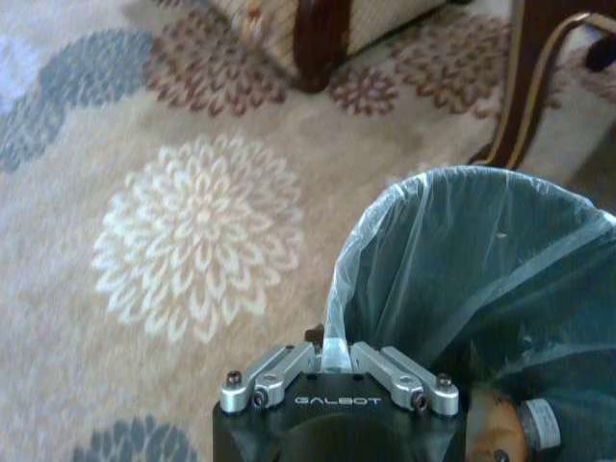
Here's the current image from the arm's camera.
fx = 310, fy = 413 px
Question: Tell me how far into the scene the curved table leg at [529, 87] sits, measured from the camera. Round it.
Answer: About 61 centimetres.

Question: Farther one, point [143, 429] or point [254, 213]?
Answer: Point [254, 213].

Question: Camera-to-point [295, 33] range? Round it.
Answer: About 84 centimetres.

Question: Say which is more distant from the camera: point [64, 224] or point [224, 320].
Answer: Point [64, 224].

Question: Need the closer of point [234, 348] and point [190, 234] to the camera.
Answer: Point [234, 348].

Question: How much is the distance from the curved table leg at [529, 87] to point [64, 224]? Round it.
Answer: About 98 centimetres.

